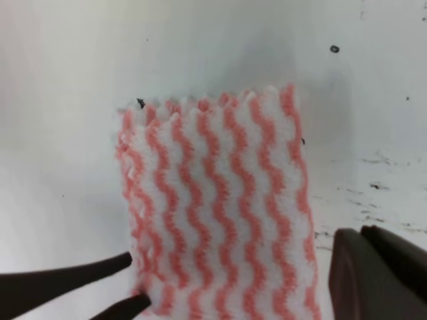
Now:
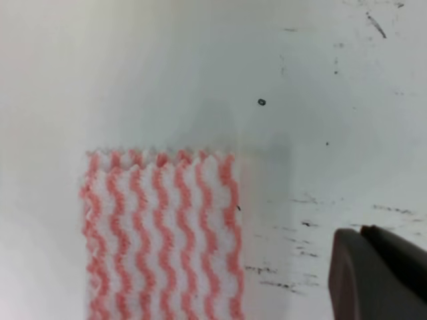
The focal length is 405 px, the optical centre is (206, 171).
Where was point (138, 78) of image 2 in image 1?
[190, 17]
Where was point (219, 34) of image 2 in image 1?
out of view
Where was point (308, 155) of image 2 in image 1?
[384, 110]
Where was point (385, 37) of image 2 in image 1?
out of view
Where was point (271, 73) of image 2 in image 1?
[348, 16]
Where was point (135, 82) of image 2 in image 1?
[187, 22]
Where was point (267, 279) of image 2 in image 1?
[324, 244]
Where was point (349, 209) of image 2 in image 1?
[426, 171]
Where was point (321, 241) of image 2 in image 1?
[391, 205]
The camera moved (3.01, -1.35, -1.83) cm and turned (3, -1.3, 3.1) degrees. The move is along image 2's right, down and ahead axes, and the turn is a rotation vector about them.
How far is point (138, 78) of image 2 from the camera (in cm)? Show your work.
In image 1: (190, 17)
Lens distortion: small
With the camera's turn undone = (190, 17) rotated by (-3, 1.3, -3.1) degrees = (192, 42)
Shift in x = 192 − 138 = 54 px
Pixels from centre = 192 − 206 = -14 px
Depth = (focal length × move right − pixels from centre × move ahead) / shift = (405 × 3.01 − (-14) × (-1.83)) / 54 = (1219.05 − 25.62) / 54 = 1193.43 / 54 = 22.1 cm
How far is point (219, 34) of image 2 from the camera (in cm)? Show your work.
In image 1: out of view, so can't triangulate
Depth by eye ≈ 20.5 cm
